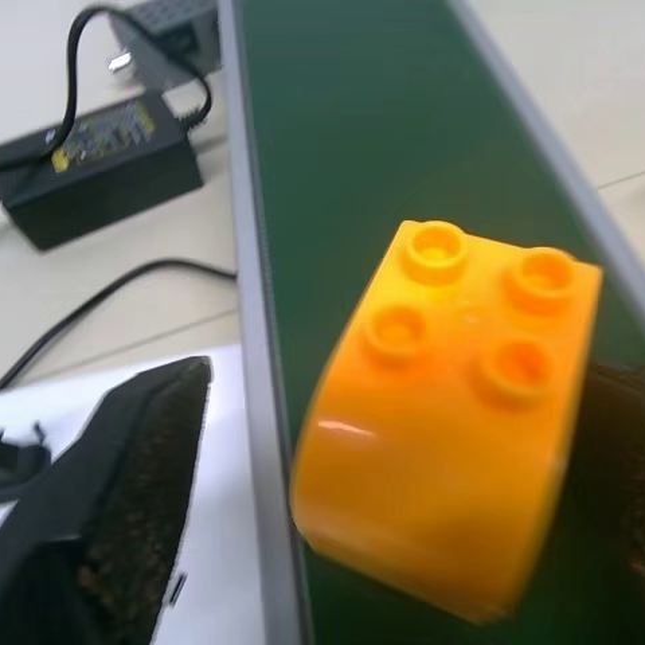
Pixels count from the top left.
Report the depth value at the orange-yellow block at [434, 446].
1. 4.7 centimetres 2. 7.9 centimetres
2.
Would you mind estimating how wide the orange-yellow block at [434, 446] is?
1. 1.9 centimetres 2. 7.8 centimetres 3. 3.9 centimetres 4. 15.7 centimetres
3.
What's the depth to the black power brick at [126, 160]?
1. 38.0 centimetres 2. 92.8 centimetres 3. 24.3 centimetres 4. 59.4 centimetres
3.
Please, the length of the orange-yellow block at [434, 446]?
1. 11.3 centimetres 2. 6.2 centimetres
2.
